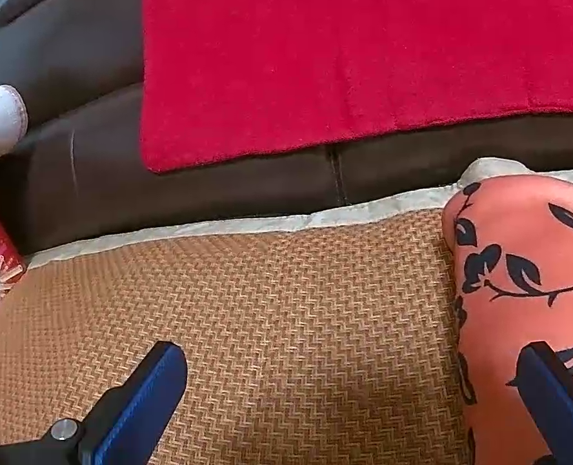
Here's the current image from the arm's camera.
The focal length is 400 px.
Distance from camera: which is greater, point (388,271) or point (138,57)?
point (138,57)
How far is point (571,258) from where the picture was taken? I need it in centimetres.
14.4
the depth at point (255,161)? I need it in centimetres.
43.2
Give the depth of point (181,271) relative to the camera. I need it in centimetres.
35.1
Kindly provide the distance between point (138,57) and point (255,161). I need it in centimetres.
22.9
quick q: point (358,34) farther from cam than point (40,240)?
No.
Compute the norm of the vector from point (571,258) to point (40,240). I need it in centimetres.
62.1
